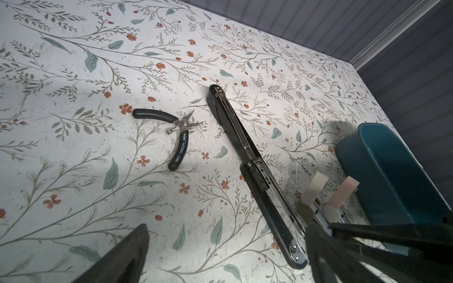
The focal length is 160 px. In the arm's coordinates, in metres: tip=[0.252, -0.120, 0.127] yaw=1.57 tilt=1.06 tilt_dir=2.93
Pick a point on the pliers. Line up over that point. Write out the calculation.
Pliers: at (139, 113)
Going straight down, the gripper lands at: (190, 240)
Gap right in the image ~ -0.089 m
Gap up in the image ~ 0.141 m
Image right, in the arm's axes = (cos(yaw), sin(yaw)) = (cos(1.57), sin(1.57)) = (0.001, 1.000)
Image up, in the arm's axes = (-sin(yaw), cos(yaw)) = (-1.000, 0.001)
Move = gap right * image right + gap up * image up = -0.089 * (0.001, 1.000) + 0.141 * (-1.000, 0.001) = (-0.141, -0.089) m
Target = tip + move = (0.252, -0.120) + (-0.141, -0.089) = (0.111, -0.209) m
Length of the move = sqrt((-0.141)**2 + (-0.089)**2) = 0.167 m
Already lined up (within 0.02 m)? 0.167 >= 0.02, so no
